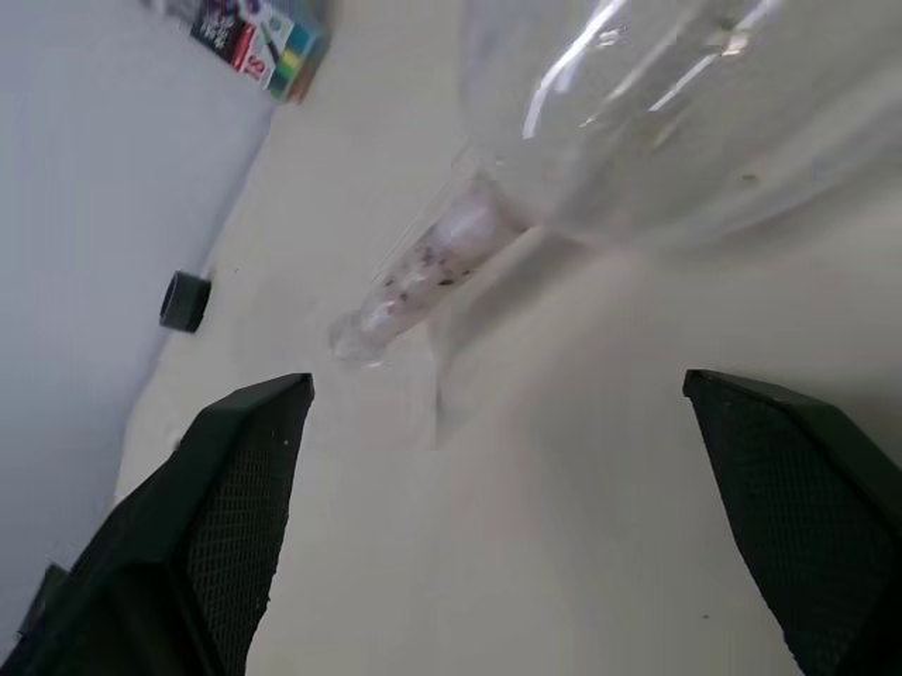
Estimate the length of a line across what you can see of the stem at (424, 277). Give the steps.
True span: about 1.6 cm
Endpoints: (402, 255), (444, 297)
Span in the image = sqrt((444 - 402)^2 + (297 - 255)^2) = 59 px
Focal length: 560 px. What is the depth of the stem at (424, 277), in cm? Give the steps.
Distance = focal length * true span / span in the image = 560 * 1.6 / 59 = 15.2 cm
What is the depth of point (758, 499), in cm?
7.8
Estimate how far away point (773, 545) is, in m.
0.075
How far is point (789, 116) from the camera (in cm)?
10.2
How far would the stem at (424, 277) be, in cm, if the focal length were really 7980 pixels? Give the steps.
Distance = focal length * true span / span in the image = 7980 * 1.6 / 59 = 216.4 cm
